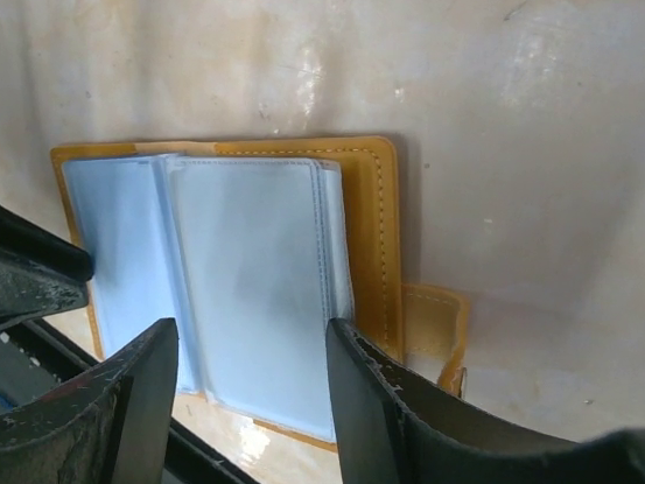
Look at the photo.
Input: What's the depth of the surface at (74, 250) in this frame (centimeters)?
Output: About 20cm.
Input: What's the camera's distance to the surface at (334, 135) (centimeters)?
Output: 14cm, roughly.
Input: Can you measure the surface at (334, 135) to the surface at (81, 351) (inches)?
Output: About 8in.
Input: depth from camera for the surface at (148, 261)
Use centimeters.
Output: 19cm.
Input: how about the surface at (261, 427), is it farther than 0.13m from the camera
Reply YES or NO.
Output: YES
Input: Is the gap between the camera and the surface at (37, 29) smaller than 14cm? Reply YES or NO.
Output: NO
